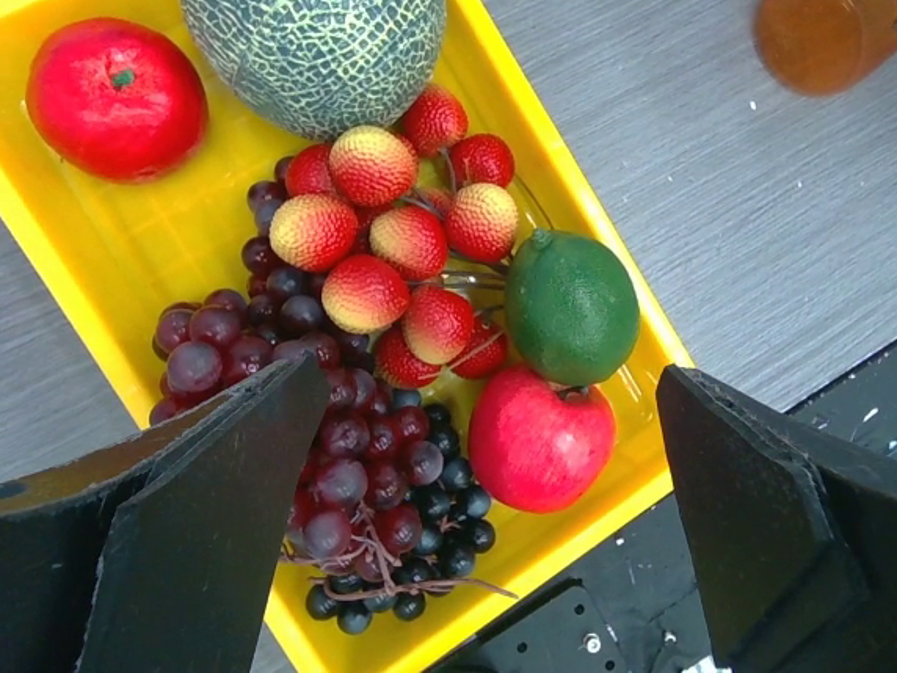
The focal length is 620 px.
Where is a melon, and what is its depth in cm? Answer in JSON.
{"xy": [314, 14], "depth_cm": 24.5}
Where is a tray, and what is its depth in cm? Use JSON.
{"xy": [115, 250], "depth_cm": 32.7}
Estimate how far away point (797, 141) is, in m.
0.416
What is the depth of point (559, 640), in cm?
37.0
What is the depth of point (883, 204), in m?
0.427
